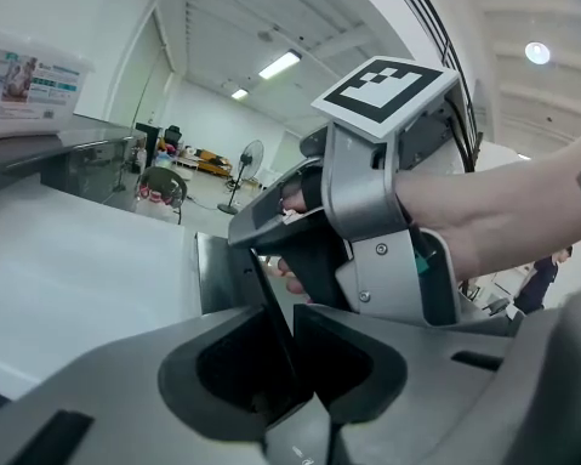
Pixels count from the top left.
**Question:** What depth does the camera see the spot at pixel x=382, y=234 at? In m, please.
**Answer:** approximately 0.09 m

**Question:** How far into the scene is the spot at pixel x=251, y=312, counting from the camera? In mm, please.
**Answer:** approximately 78 mm

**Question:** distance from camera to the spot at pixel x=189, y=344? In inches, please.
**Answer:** approximately 2 in

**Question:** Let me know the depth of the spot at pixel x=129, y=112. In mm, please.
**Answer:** approximately 1859 mm

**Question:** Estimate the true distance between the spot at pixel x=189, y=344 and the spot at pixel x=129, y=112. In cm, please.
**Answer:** approximately 362 cm

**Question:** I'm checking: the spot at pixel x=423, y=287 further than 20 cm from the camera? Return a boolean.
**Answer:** false

